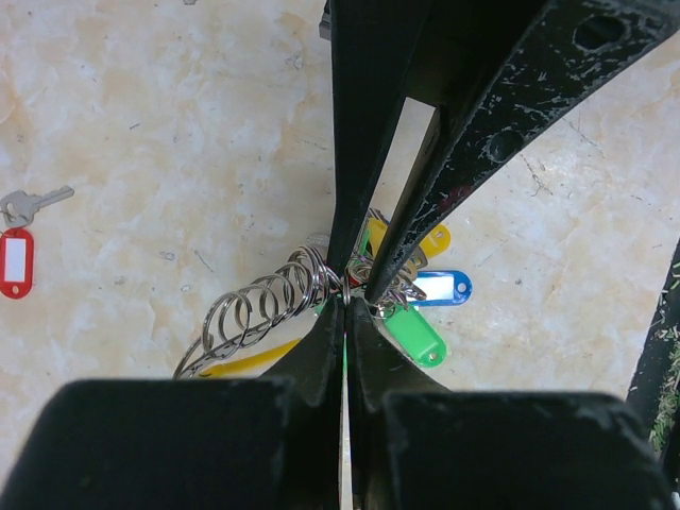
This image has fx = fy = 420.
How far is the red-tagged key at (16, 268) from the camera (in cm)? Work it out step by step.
Actual size ≈ 4.8 cm
Edges: (16, 299), (17, 228)
Apparent size = √((17 − 16)² + (299 − 228)²) = 71 px
Distance from the camera = focal length × actual size ÷ apparent size = 420 × 4.8 ÷ 71 = 28.4 cm
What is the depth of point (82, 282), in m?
0.282
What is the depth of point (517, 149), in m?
0.102
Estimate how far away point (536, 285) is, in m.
0.261
